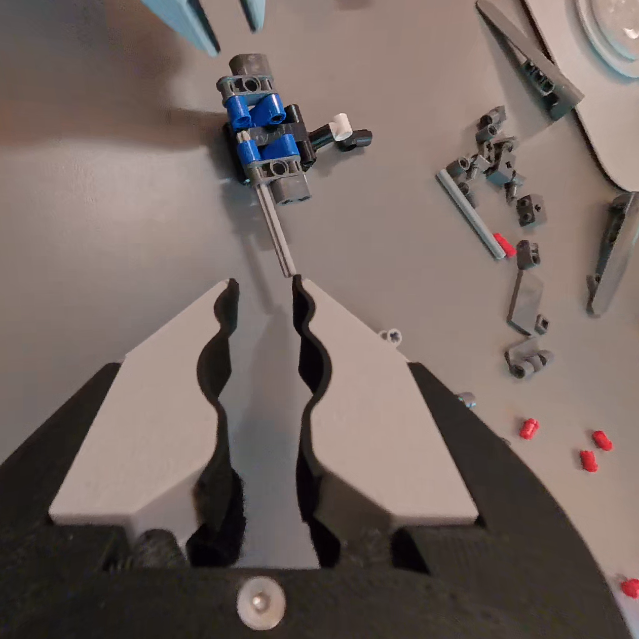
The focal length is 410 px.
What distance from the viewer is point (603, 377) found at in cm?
25.7

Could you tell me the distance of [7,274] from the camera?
0.118 meters

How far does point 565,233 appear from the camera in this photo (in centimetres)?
26.5

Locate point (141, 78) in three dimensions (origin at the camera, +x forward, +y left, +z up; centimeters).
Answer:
(15.1, 7.1, 9.4)

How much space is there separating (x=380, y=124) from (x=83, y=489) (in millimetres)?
203

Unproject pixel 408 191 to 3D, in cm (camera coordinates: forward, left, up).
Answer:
(21.0, -4.1, 6.3)

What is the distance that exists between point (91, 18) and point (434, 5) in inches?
7.48

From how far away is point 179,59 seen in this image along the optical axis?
0.527 ft

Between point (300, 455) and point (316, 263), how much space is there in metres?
0.107

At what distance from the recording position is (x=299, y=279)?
0.133m

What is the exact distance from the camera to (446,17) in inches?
9.73

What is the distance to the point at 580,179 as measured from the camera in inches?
11.10

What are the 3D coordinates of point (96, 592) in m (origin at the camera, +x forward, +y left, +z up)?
(0.046, 0.028, -0.033)

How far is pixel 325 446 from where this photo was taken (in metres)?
0.075

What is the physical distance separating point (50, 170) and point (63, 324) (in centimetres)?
5.4

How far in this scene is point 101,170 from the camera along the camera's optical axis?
0.138 m
